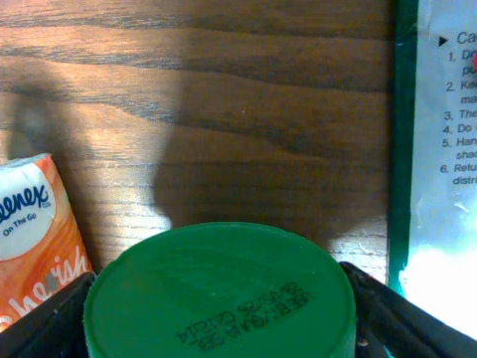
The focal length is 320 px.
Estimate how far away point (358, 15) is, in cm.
8.4
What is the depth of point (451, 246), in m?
0.089
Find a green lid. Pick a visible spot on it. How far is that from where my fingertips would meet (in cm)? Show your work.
Where the fingertips would meet: pixel (208, 296), depth ≈ 9.5 cm
Green lid: pixel (227, 289), depth ≈ 7.5 cm
Ahead = object depth − fingertip depth = 7.5 − 9.5 = -2.0 cm
Right of the fingertips ≈ 0.4 cm
Down from the fingertips ≈ -0.9 cm
Distance = √(ahead² + right² + down²) = √((-2.0)² + 0.4² + (-0.9)²) = 2.2 cm
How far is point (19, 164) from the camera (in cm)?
11.1
